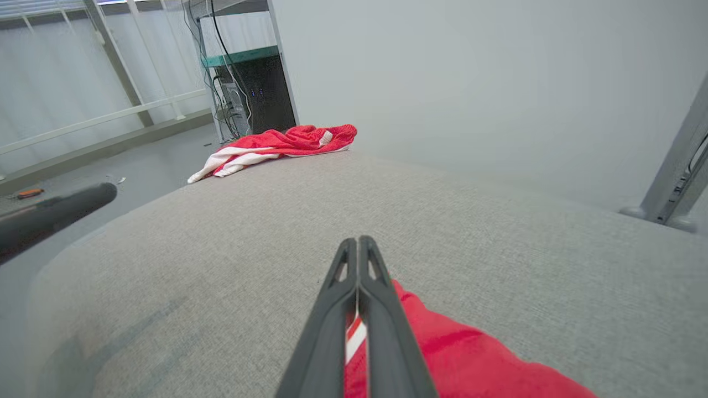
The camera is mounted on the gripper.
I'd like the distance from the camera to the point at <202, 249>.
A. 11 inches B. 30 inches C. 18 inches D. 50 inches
A
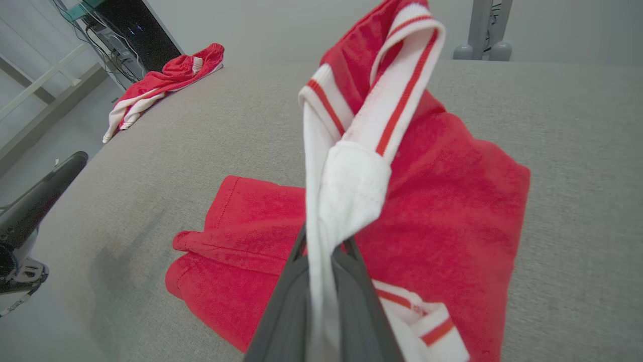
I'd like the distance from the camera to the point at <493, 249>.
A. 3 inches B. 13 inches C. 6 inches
C
